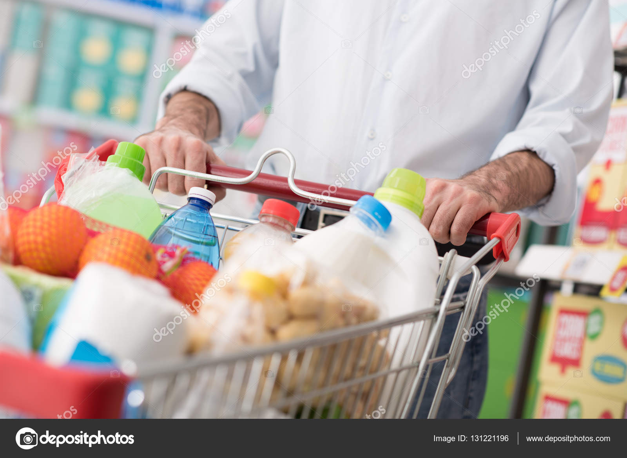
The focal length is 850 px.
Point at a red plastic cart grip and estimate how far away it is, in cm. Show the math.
Location: (285, 191)
Opposite edges: (207, 171), (518, 234)
Span in the image = √((518 − 207)² + (234 − 171)²) = 317 px
Actual span ≈ 38.7 cm
Distance = focal length × actual span ÷ span in the image = 850 × 38.7 ÷ 317 = 103.8 cm
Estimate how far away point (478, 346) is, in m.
1.314
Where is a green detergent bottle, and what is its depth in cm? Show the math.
Location: (119, 193)
Opposite edges: (95, 173), (155, 227)
Span in the image = √((155 − 95)² + (227 − 173)²) = 81 px
Actual span ≈ 9.5 cm
Distance = focal length × actual span ÷ span in the image = 850 × 9.5 ÷ 81 = 99.7 cm
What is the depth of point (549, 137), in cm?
125.0
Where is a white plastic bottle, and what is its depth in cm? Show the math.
Location: (406, 270)
Opposite edges: (401, 406), (404, 169)
Span in the image = √((404 − 401)² + (406 − 169)²) = 237 px
Actual span ≈ 24.2 cm
Distance = focal length × actual span ÷ span in the image = 850 × 24.2 ÷ 237 = 86.8 cm
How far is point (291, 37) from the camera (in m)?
1.443
